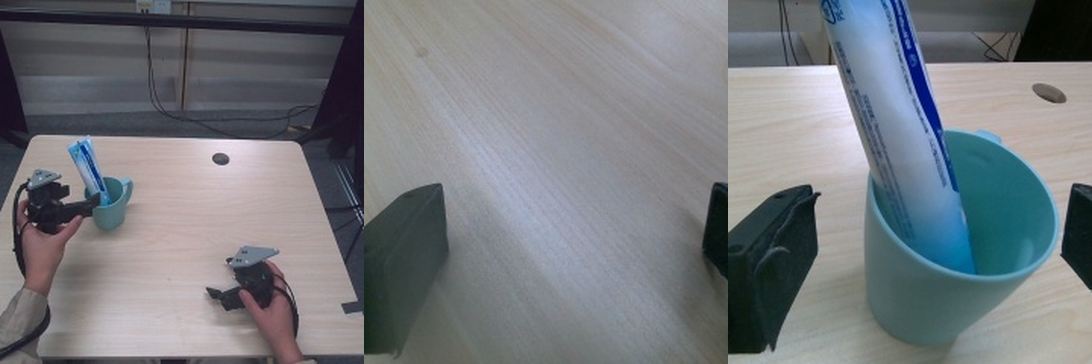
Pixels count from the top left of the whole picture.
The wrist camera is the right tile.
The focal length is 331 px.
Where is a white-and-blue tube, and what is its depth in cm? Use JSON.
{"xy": [903, 129], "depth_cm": 11.7}
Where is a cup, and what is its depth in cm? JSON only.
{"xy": [924, 302], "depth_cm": 14.2}
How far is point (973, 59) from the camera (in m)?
2.049
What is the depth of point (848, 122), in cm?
33.1
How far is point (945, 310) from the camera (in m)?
0.143
